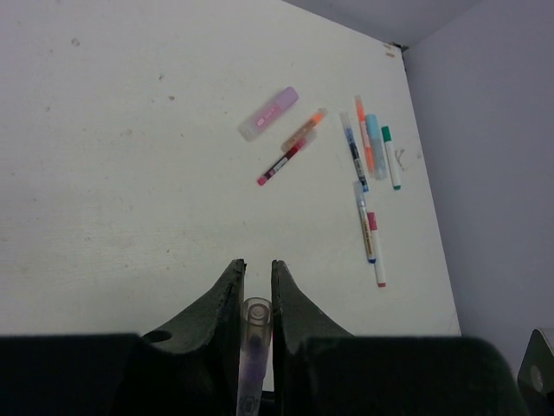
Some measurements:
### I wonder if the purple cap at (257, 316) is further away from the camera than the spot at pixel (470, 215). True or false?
False.

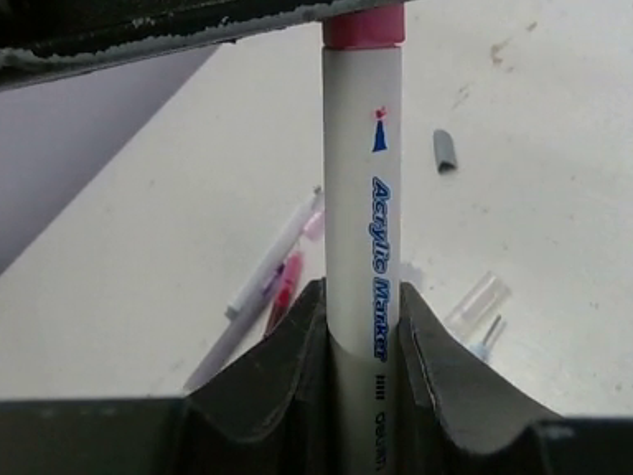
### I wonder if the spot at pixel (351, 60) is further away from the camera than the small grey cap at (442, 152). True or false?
False.

